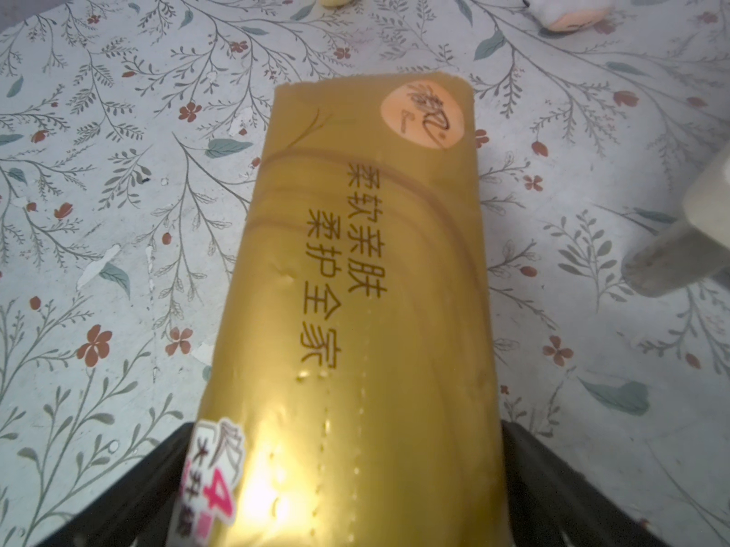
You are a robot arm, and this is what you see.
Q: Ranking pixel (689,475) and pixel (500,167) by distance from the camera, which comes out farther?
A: pixel (500,167)
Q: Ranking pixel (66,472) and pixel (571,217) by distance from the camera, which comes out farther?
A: pixel (571,217)
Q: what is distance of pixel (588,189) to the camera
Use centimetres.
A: approx. 19 cm
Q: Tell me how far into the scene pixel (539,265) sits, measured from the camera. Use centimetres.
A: approx. 17 cm
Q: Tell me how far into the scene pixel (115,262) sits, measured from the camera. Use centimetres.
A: approx. 18 cm
